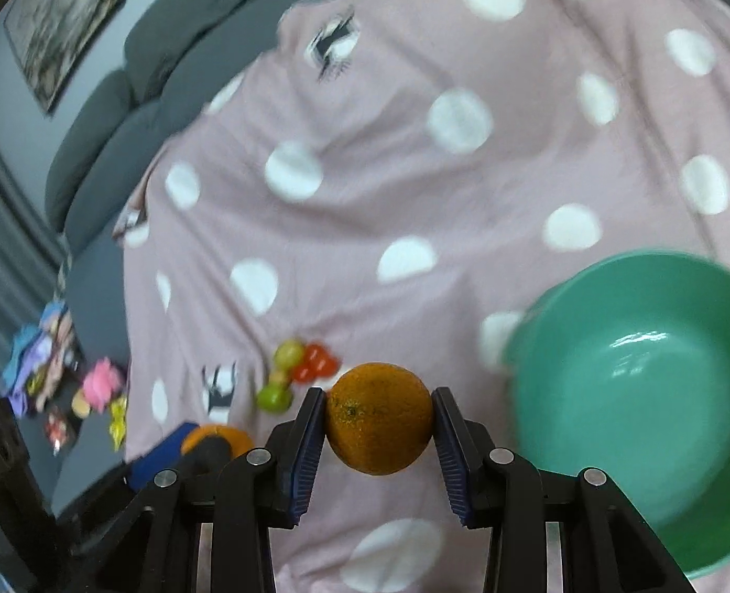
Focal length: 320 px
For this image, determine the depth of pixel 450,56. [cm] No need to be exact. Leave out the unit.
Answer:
27
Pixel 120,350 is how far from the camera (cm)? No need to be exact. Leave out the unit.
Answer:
60
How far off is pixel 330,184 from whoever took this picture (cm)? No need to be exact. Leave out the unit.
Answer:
36
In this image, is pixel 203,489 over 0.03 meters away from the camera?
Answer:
yes
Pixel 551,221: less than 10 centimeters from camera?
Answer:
no
